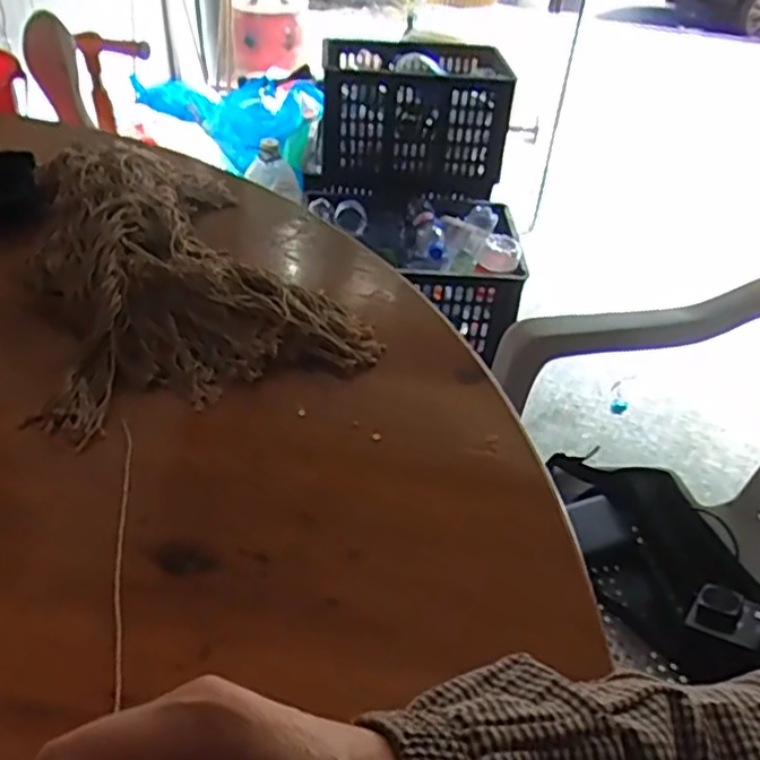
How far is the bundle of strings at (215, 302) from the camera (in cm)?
61.4
